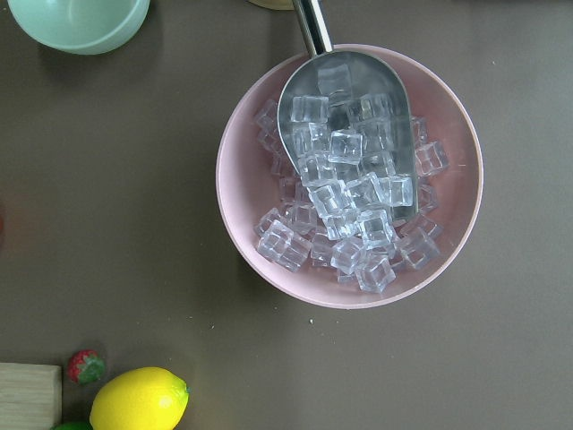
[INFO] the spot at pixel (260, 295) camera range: 407 mm
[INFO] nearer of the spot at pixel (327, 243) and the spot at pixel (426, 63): the spot at pixel (327, 243)
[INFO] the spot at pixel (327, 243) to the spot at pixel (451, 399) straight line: 200 mm
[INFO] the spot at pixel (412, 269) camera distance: 324 mm
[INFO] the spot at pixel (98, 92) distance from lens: 429 mm
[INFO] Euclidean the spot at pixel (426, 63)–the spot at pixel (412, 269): 208 mm
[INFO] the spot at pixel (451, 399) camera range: 389 mm
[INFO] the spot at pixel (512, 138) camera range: 392 mm
